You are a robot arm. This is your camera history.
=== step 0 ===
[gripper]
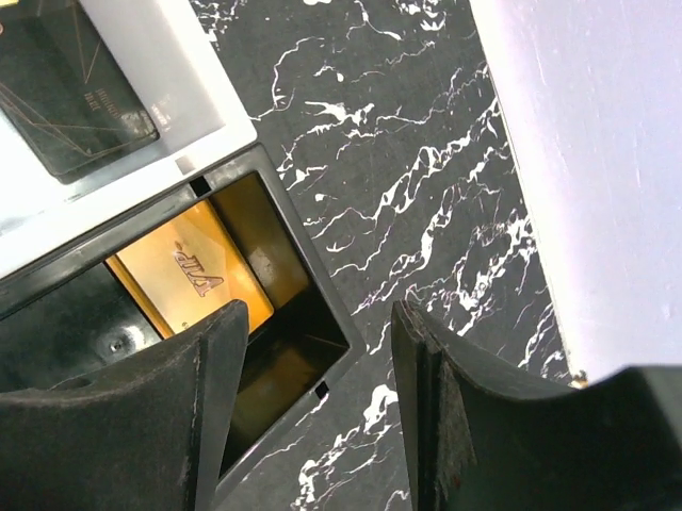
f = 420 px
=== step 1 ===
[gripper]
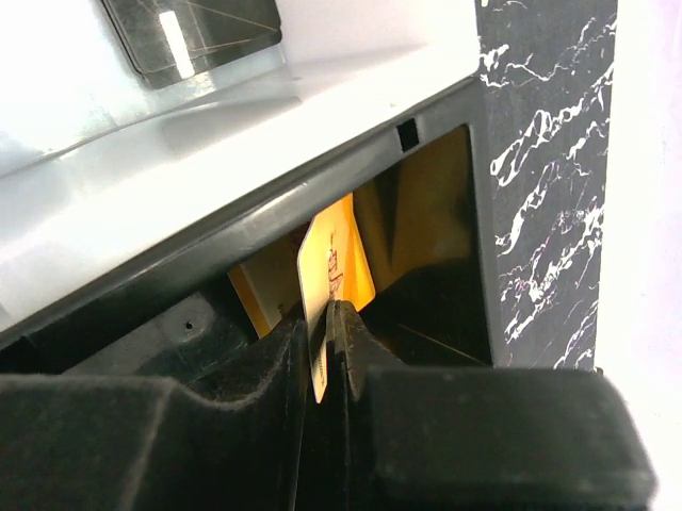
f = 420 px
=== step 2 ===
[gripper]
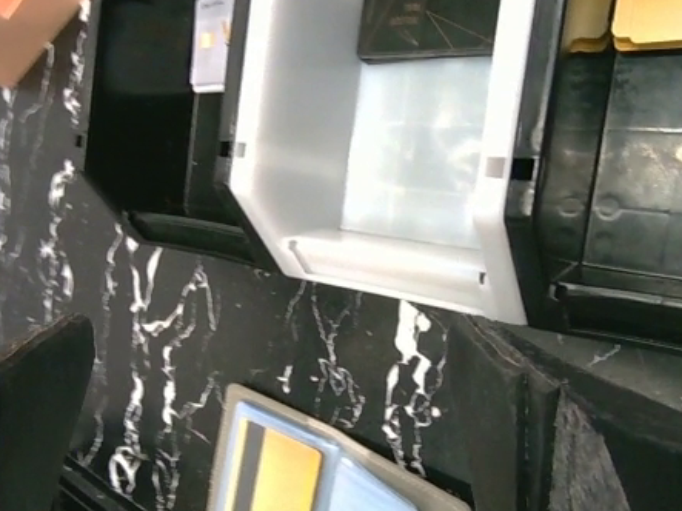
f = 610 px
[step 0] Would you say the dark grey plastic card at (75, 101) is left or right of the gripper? The dark grey plastic card at (75, 101)? left.
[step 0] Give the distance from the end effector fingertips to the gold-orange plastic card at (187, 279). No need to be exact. Around 10 centimeters, I'd say.
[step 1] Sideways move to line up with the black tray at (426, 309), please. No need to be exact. Estimate: 5 centimeters to the right.
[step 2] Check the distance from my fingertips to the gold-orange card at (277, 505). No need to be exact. 22 centimeters away.
